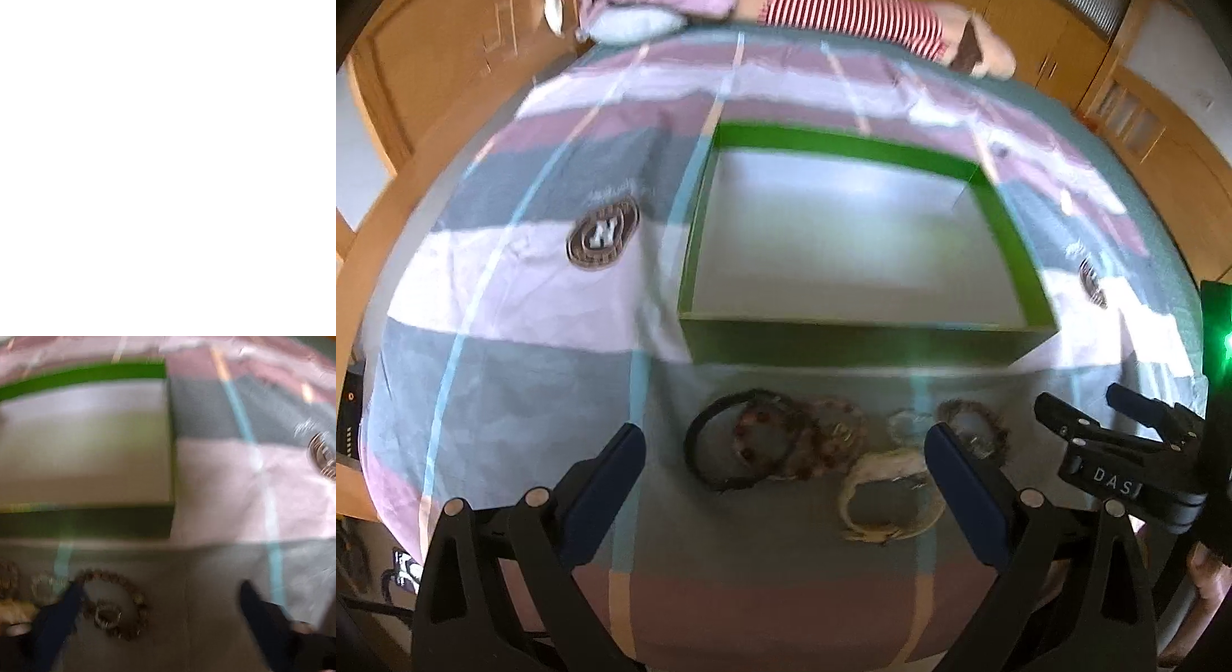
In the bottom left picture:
Question: What is the distance between the camera and the surface at <205, 355>, in cm? Leave out the unit.
Answer: 36.9

Question: depth of the surface at <72, 510>
Give it in cm. Leave out the unit.
Answer: 15.0

Question: What's the distance from my viewpoint to the surface at <315, 463>, in cm? Leave out the unit.
Answer: 26.9

Question: Depth of the surface at <332, 496> from the viewer, in cm? Leave out the unit.
Answer: 24.6

Question: What distance separates the surface at <143, 436> from the camera, in cm? Leave out the unit.
Answer: 27.1

Question: depth from camera for the surface at <235, 352>
Give it in cm. Leave out the unit.
Answer: 42.0

